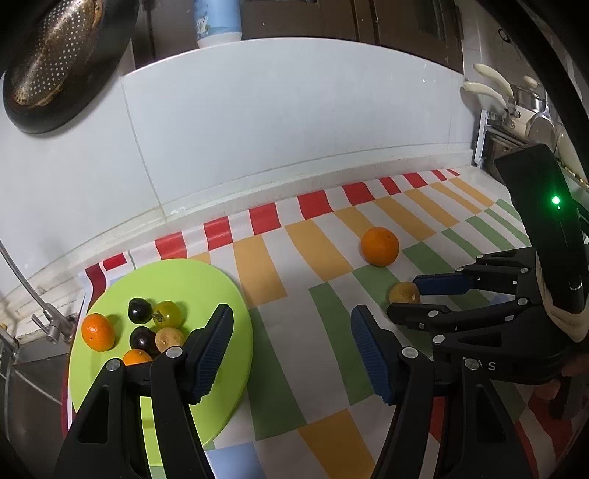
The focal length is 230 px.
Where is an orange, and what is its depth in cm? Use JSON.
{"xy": [379, 243], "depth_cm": 20.7}
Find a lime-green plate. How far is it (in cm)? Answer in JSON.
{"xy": [197, 286], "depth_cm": 21.2}
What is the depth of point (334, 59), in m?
0.22
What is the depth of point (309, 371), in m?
0.15
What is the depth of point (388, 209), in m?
0.30
